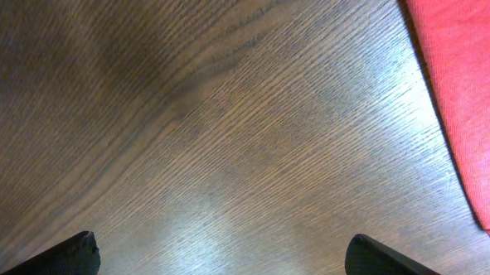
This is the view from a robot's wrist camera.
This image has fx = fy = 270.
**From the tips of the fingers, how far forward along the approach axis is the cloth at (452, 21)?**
6.6 cm

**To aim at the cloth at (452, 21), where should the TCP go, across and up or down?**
right 10.7 cm / up 7.3 cm

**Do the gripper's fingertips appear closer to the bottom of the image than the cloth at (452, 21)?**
yes

